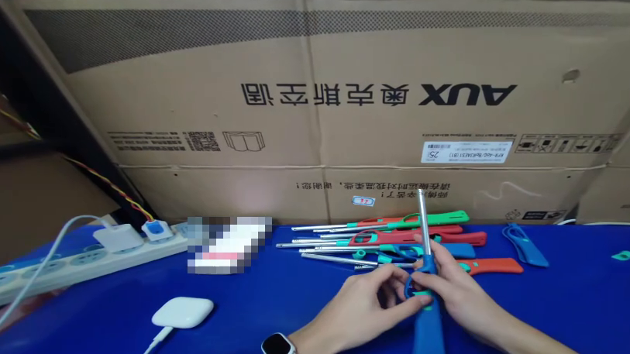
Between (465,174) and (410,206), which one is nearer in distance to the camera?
(465,174)

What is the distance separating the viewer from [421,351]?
0.678 feet

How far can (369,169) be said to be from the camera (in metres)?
0.44

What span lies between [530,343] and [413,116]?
1.242 feet

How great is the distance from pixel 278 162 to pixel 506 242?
0.46 meters

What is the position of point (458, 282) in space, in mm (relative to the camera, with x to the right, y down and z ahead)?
(142, 139, 209)

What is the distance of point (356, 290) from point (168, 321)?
0.786 ft

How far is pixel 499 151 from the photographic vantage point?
14.73 inches

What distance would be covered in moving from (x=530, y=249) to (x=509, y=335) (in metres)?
0.27

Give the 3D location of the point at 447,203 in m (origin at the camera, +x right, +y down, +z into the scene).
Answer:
(0.260, 0.066, 0.448)

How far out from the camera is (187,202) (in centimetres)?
54.9

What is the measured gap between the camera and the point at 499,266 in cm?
31.6

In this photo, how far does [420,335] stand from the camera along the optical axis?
8.51 inches

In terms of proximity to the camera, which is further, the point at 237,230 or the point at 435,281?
the point at 237,230

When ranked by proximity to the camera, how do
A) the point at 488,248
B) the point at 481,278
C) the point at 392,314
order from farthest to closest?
1. the point at 488,248
2. the point at 481,278
3. the point at 392,314

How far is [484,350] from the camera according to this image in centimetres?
20.2

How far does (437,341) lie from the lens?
0.21 metres

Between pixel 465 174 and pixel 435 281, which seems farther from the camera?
pixel 465 174

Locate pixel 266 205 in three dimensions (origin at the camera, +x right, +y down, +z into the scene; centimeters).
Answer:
(-9.3, 7.7, 51.9)

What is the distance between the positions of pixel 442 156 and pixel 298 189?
0.886 ft

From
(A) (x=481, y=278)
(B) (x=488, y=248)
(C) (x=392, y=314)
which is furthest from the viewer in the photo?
(B) (x=488, y=248)

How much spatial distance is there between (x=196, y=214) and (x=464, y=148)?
53.9 cm

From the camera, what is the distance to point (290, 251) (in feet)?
1.40
